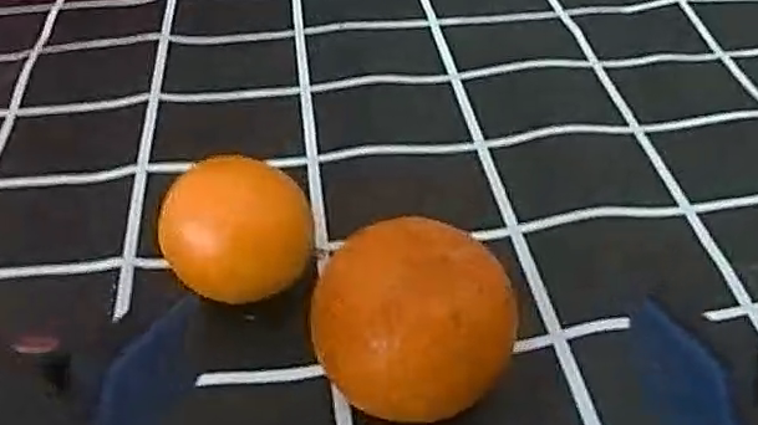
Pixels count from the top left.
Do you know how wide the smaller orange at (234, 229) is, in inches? 1.2
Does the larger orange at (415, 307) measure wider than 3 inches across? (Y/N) N
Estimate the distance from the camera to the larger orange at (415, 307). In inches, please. 6.1
